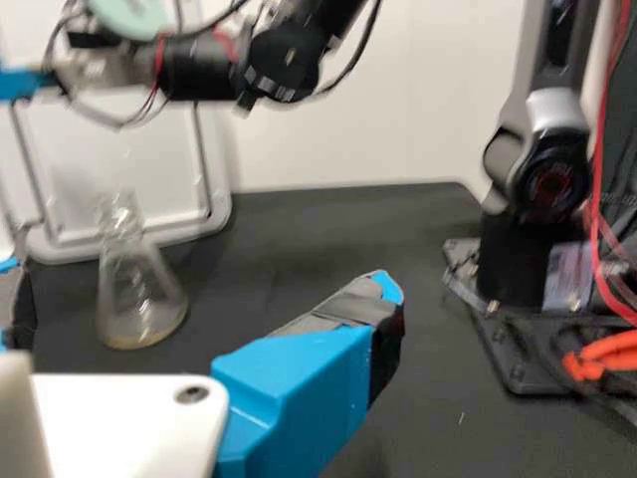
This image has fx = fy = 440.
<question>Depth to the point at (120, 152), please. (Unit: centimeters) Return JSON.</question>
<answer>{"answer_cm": 59.8}</answer>
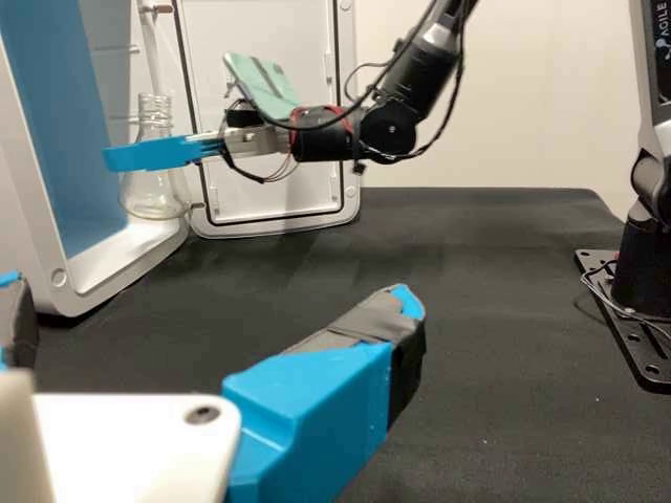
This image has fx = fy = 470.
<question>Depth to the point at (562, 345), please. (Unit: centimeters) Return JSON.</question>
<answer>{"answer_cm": 42.9}</answer>
